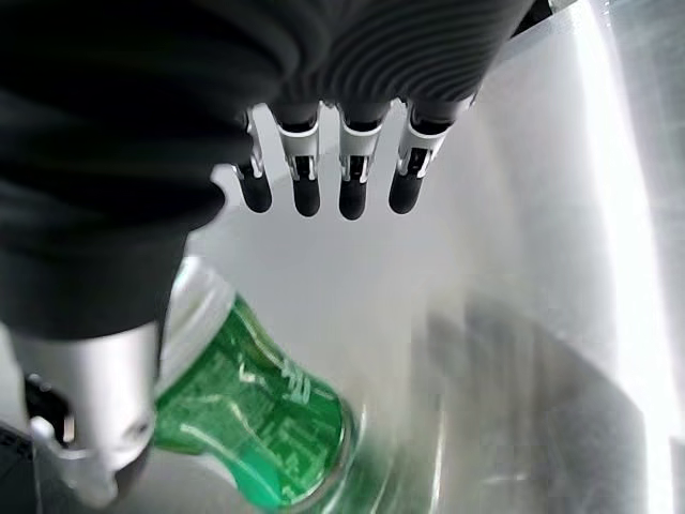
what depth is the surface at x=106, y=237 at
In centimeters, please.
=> 5.1 cm
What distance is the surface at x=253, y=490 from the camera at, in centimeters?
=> 16.7 cm
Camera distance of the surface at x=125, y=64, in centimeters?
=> 4.4 cm
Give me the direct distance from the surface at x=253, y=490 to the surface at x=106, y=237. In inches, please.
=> 6.4 in
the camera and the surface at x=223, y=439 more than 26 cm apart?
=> No
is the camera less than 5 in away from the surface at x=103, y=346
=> Yes
